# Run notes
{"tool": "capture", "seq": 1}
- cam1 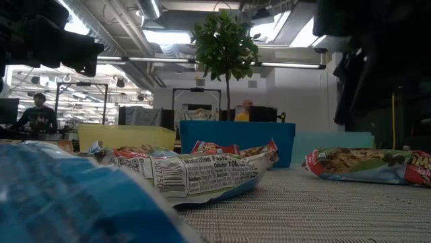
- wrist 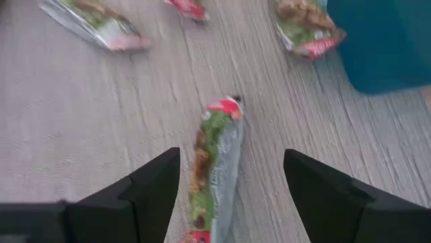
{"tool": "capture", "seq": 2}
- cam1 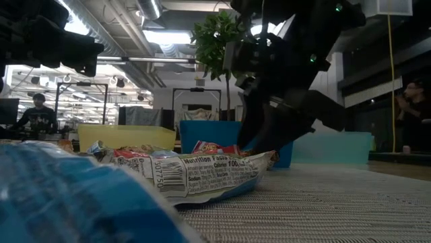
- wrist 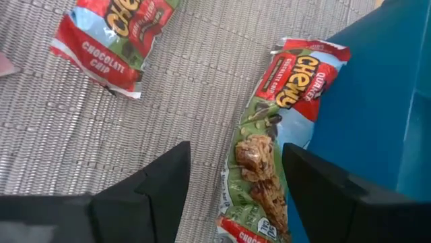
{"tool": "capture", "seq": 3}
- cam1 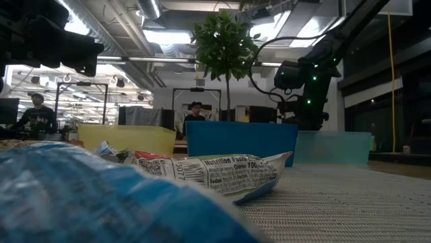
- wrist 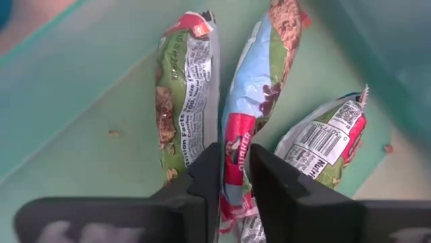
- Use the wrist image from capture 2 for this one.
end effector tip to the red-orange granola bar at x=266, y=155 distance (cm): 1.7
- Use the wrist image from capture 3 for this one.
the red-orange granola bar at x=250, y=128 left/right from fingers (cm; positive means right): 0.5
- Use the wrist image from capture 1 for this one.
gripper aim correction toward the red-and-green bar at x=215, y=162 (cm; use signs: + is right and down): [-1.0, 2.3]
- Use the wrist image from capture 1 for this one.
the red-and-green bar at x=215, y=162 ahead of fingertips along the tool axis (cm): 3.4
